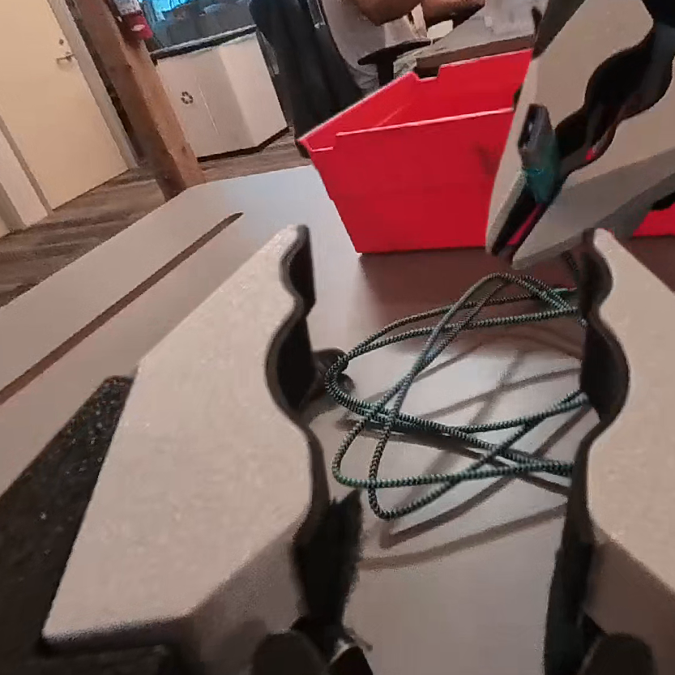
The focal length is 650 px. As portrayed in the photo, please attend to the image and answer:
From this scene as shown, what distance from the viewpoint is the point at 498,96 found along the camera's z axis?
0.60 m

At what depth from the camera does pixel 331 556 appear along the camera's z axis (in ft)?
0.86

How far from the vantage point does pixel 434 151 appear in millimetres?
438

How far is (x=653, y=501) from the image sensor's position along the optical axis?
0.230ft

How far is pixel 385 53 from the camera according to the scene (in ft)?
6.72

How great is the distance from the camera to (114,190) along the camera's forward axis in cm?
496.1

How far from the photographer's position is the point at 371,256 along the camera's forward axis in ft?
1.75

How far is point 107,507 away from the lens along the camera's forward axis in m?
0.08

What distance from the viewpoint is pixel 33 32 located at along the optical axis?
15.675ft
